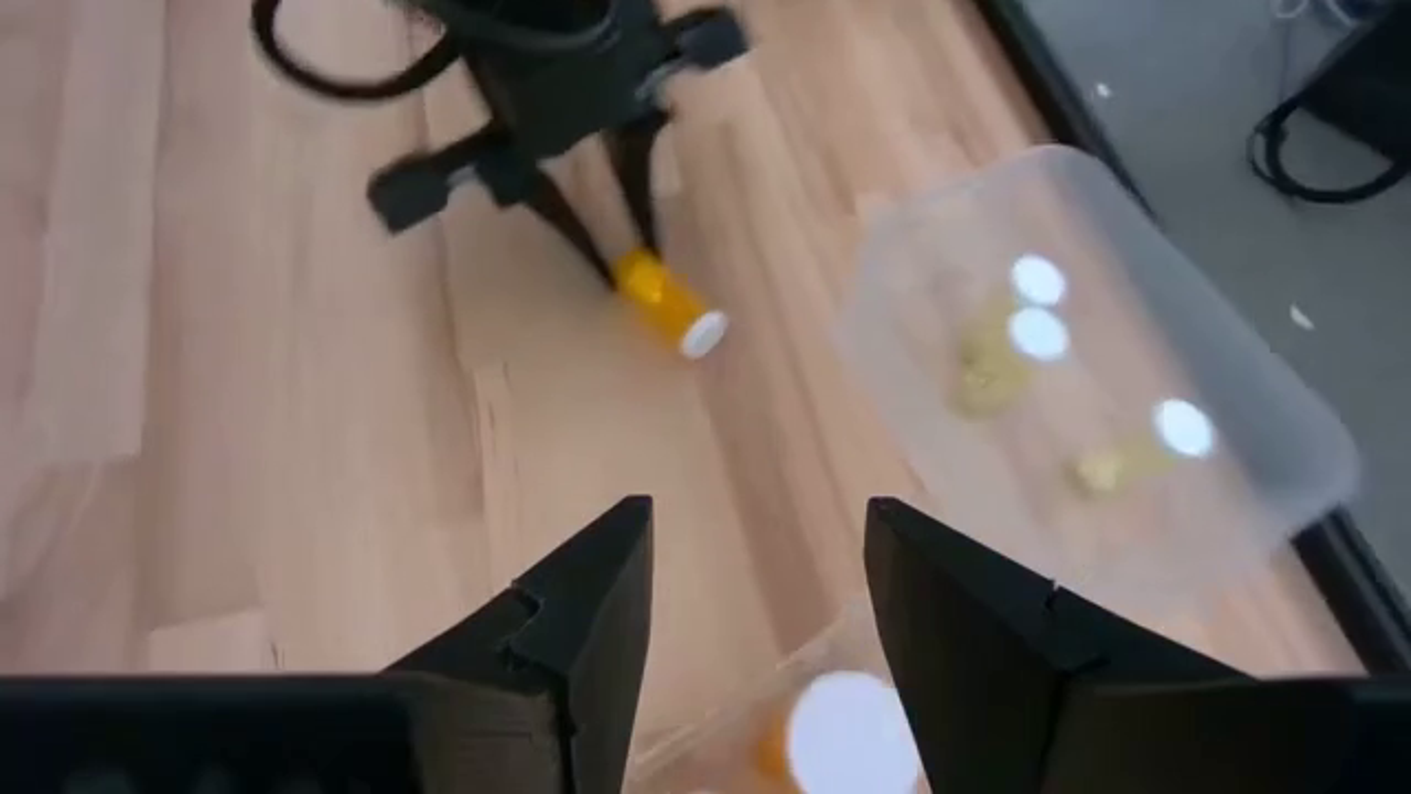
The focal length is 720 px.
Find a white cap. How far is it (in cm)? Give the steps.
Position in the image: (708, 329)
Edge pixels: (683, 355), (723, 314)
Span in the image = √((723 - 683)² + (355 - 314)²) = 57 px
Real span ≈ 2.9 cm
Distance = focal length · real span / span in the image = 720 · 2.9 / 57 = 36.6 cm
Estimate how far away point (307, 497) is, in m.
0.309
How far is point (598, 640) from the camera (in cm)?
6.9
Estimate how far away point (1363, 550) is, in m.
0.344
